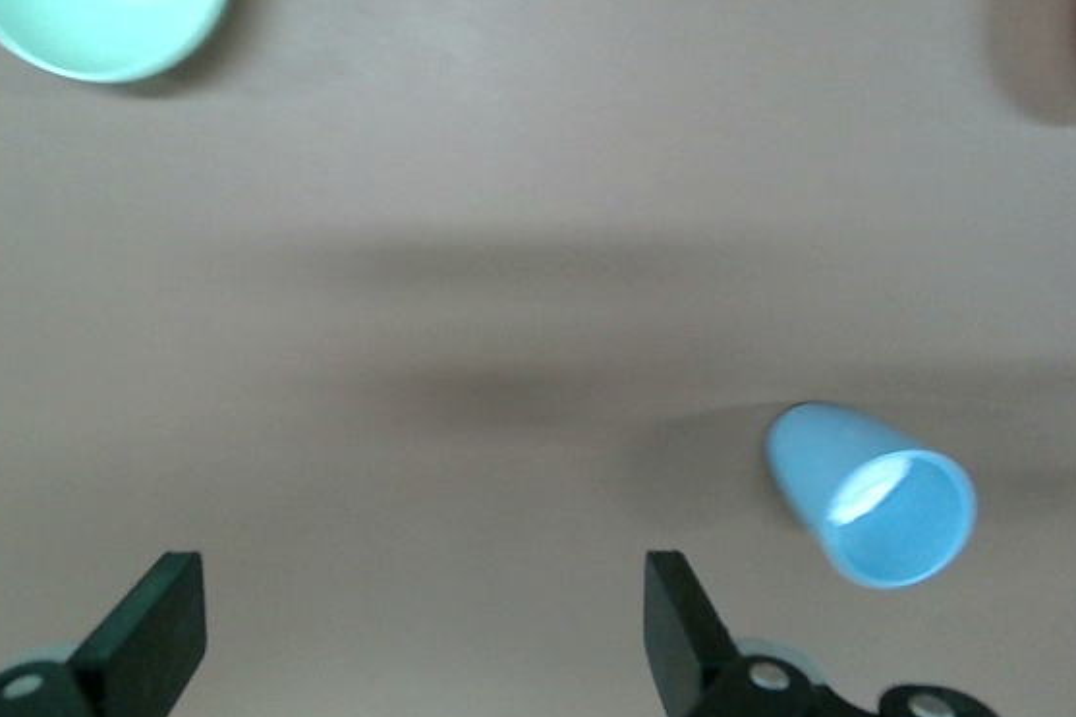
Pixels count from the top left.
<question>To centre the sky-blue cup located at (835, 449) in the photo, should the sky-blue cup be slid left or right, as seen from the camera?</question>
<answer>Left</answer>
<question>To set a cup down right next to the sky-blue cup, which side of the image should it go on, right or left?</question>
<answer>Right</answer>
